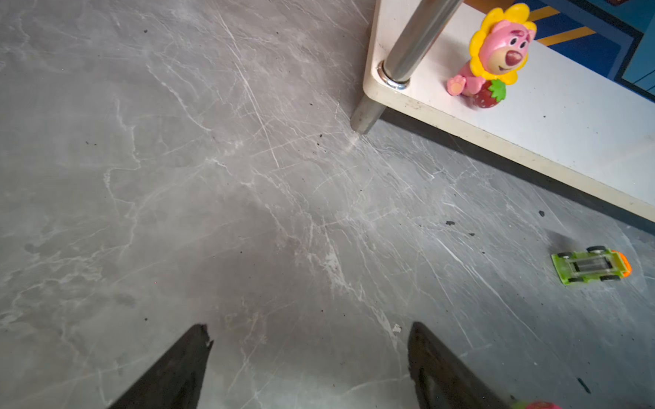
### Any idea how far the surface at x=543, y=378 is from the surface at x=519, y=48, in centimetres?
Roughly 25.8 cm.

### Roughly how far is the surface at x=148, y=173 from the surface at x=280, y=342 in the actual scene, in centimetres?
approx 15.2 cm

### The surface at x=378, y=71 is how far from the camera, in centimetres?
About 20.8 cm.

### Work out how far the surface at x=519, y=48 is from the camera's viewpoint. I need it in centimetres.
Approximately 20.0 cm.

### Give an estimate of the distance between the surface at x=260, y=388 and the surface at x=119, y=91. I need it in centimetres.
I get 24.1 cm.

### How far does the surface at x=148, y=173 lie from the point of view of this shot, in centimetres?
It's roughly 18.0 cm from the lens.

